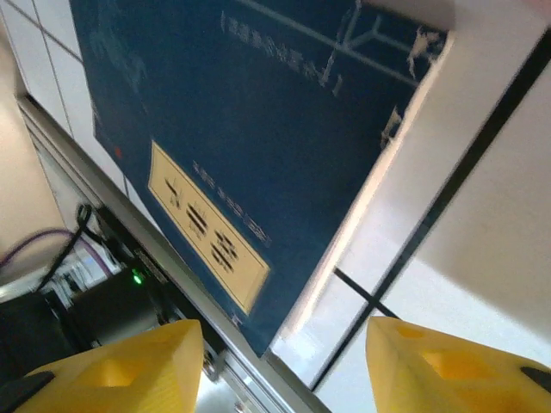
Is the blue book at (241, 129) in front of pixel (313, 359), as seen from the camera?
Yes

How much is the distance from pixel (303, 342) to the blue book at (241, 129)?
It comes to 115 mm.

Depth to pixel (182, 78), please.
It's roughly 139 mm from the lens.

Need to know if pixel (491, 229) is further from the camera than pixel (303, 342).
No

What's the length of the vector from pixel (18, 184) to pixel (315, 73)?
approx 557 mm

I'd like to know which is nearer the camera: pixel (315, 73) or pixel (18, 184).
Pixel (315, 73) is nearer.

